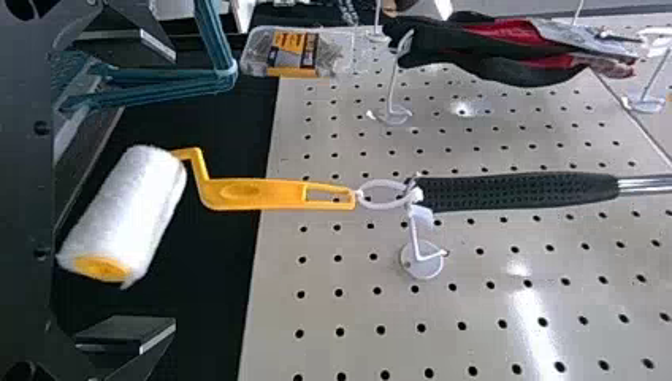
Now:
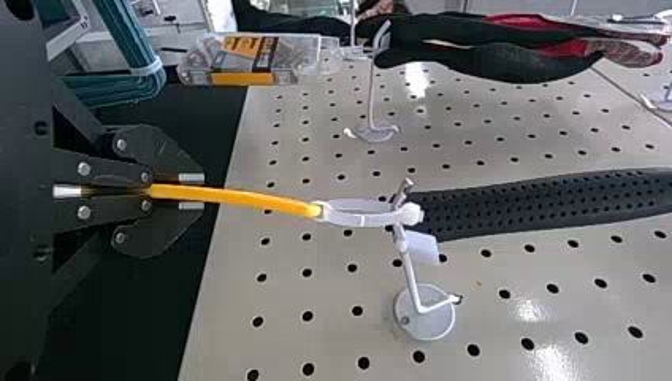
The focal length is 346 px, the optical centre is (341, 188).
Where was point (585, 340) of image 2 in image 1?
[530, 285]
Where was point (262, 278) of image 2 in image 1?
[304, 229]
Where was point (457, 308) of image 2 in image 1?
[444, 259]
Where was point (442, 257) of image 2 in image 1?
[438, 223]
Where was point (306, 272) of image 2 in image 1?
[336, 227]
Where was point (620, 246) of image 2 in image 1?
[570, 222]
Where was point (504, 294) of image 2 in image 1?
[479, 251]
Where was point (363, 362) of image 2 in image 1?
[377, 290]
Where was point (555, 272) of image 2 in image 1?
[519, 238]
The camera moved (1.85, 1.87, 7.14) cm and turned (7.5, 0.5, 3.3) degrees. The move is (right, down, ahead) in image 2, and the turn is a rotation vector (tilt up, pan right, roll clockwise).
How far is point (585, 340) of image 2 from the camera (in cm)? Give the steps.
In image 1: (530, 285)
Lens distortion: small
Without the rotation = (530, 285) rotated by (-7.5, -0.5, -3.3) degrees = (541, 324)
Parallax in x = 541 - 585 = -44 px
Pixels from centre = 541 - 341 = 200 px
Depth = (focal length · move right - pixels from centre · move ahead) / parallax = (346 · 1.85 - 200 · 7.14) / (-44) = (640.1 - 1428) / (-44) = -787.9 / (-44) = 17.9 cm
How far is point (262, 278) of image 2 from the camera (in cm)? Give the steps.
In image 1: (304, 229)
Lens distortion: small
Without the rotation = (304, 229) rotated by (-7.5, -0.5, -3.3) degrees = (304, 278)
Parallax in x = 304 - 262 = 42 px
Pixels from centre = 304 - 341 = -37 px
Depth = (focal length · move right - pixels from centre · move ahead) / parallax = (346 · 1.85 - (-37) · 7.14) / 42 = (640.1 - (-264.18)) / 42 = 904.28 / 42 = 21.5 cm
